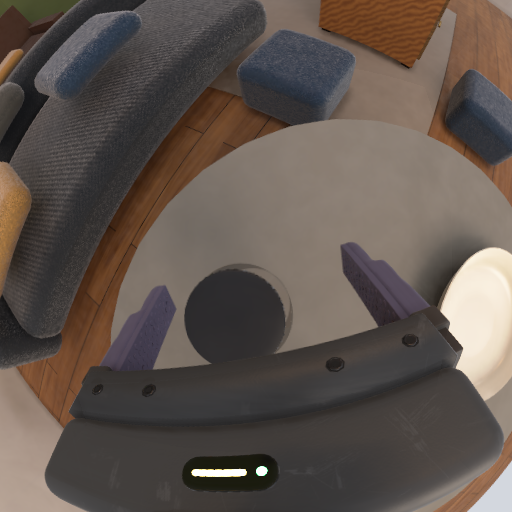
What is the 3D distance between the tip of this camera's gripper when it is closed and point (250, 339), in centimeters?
5.1

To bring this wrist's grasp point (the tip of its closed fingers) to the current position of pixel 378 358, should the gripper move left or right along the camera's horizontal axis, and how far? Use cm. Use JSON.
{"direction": "right", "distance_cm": 3.1}

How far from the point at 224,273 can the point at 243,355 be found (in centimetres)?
6.2

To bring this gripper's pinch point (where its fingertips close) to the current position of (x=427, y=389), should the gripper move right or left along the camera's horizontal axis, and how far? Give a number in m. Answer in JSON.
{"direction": "right", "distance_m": 0.037}

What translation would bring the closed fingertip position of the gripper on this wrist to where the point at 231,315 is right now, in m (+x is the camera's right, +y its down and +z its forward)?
(-0.016, 0.029, 0.025)

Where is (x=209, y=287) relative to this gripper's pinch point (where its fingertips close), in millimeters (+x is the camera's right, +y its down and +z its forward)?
(-33, 9, 29)

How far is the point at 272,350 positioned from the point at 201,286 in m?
0.070

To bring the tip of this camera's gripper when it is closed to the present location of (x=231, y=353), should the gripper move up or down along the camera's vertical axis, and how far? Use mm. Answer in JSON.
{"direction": "down", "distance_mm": 58}

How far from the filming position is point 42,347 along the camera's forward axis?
2.496 ft

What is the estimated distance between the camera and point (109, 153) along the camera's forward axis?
729 millimetres

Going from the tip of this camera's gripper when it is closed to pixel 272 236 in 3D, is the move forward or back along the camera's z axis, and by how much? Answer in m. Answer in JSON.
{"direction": "forward", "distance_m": 0.159}

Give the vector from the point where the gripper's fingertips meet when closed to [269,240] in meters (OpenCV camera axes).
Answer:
(0.018, -0.034, 0.159)

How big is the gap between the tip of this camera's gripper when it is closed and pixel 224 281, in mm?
36

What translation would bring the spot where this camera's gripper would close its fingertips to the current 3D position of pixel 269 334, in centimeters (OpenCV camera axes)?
(1.1, 4.2, 2.1)

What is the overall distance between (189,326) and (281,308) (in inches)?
2.78

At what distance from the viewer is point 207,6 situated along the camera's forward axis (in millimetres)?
754

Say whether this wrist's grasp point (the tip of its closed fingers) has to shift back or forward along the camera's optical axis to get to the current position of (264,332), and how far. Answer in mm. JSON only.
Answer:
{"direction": "forward", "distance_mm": 22}

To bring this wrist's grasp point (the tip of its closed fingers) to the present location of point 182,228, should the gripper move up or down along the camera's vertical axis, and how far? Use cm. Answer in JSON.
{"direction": "up", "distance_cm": 5.1}

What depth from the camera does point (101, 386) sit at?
61 mm

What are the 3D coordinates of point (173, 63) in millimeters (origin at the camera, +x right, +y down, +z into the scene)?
(-318, -741, 727)
